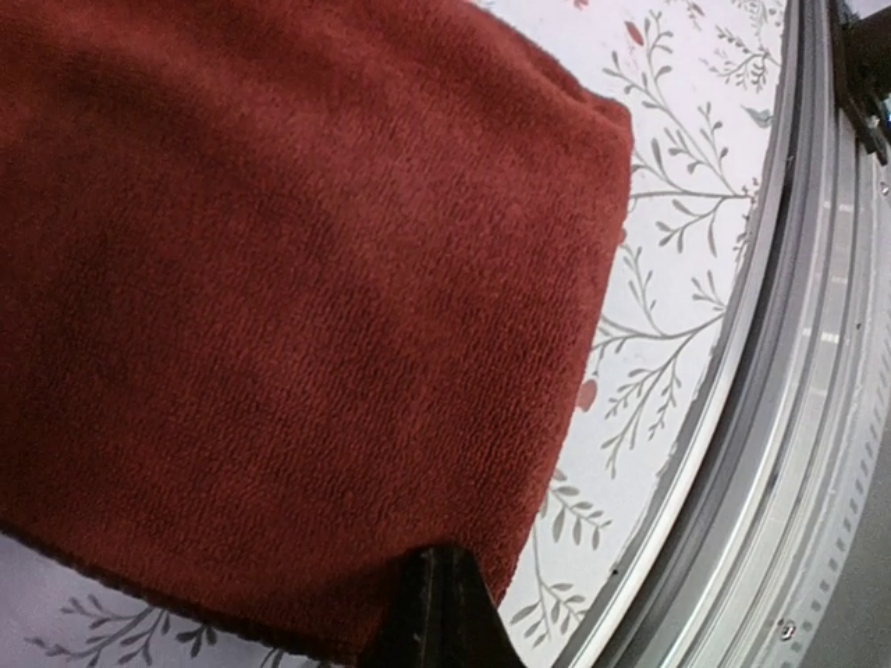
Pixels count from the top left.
[request] lateral/vertical alignment correction for the rust-brown towel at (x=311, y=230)
Use inches.
[reply] left by 1 inch, up by 3 inches
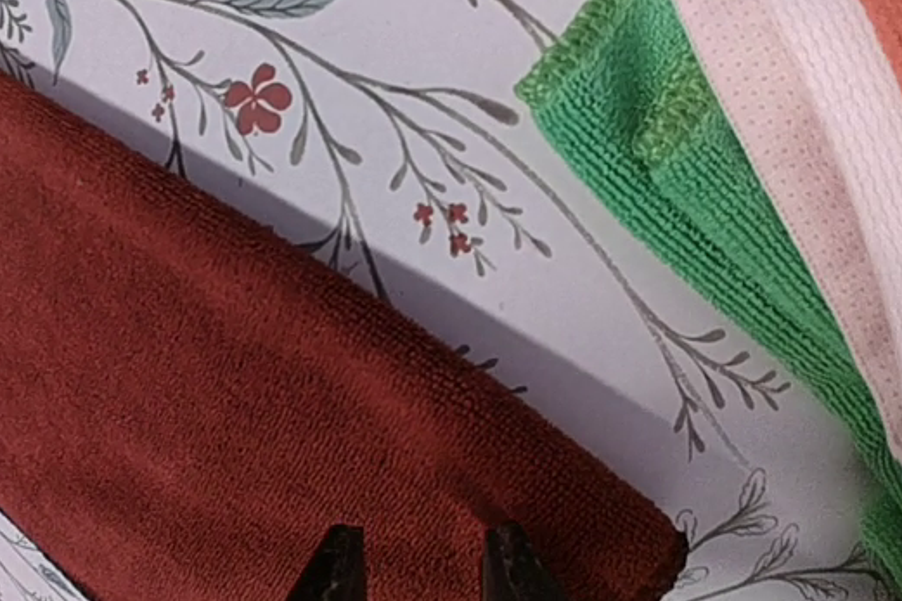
[request] lateral/vertical alignment correction for the green towel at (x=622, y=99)
Use inches.
[reply] right by 1 inch, up by 3 inches
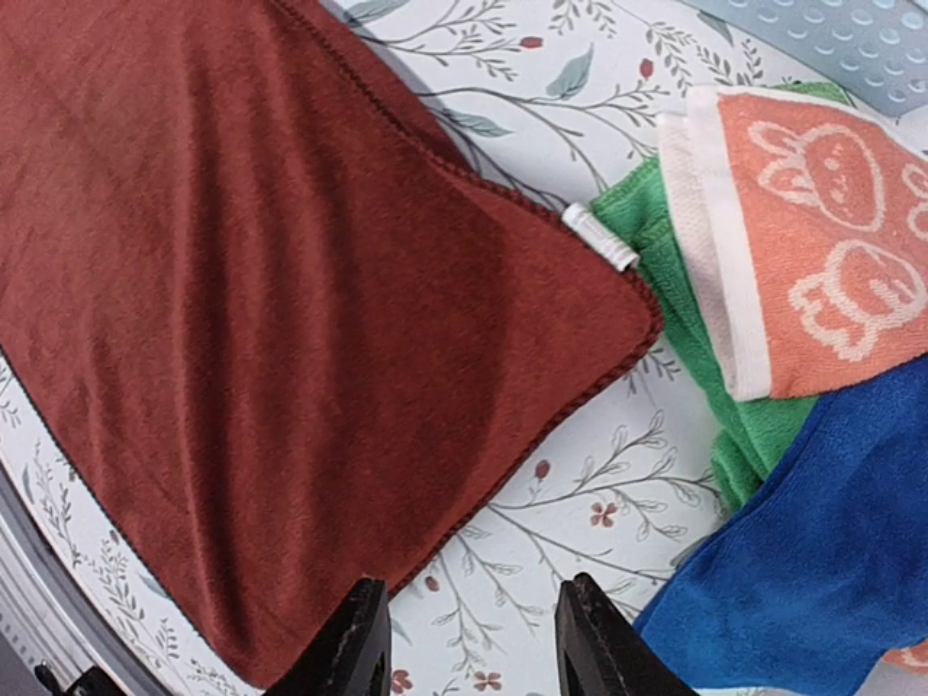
[request] lateral/vertical alignment correction for the rust-brown towel at (x=295, y=340)
Use inches.
[reply] left by 3 inches, up by 0 inches
